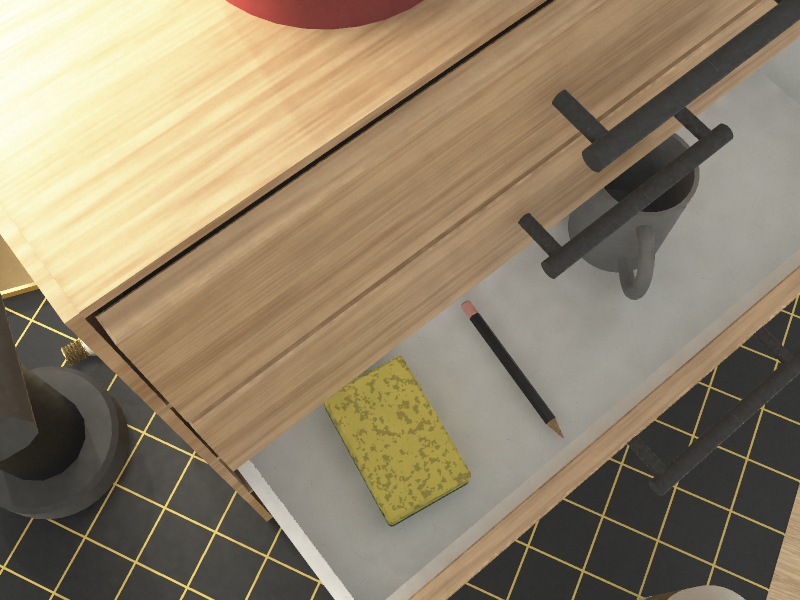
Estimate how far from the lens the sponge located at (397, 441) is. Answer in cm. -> 56.6 cm
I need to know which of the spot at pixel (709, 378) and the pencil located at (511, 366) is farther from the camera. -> the spot at pixel (709, 378)
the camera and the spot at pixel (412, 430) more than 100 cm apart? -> no
